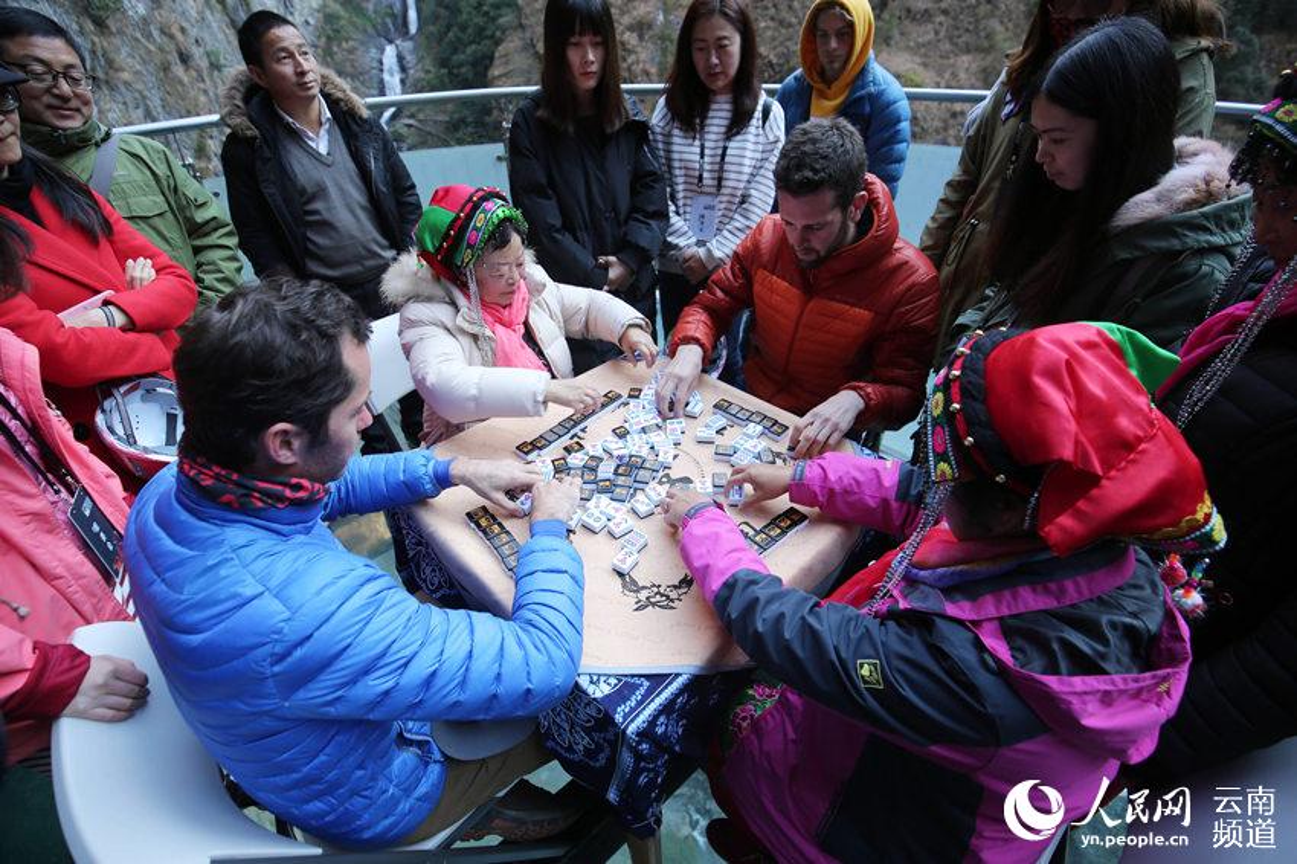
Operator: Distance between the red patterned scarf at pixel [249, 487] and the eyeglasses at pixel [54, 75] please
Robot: approx. 127.3cm
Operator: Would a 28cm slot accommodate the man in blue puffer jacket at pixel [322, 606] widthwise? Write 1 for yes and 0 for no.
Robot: 0
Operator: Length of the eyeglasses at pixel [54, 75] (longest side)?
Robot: approx. 18.0cm
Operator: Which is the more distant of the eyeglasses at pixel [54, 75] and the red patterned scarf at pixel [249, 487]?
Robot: the eyeglasses
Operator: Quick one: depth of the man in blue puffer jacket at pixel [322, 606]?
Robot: approx. 94.7cm
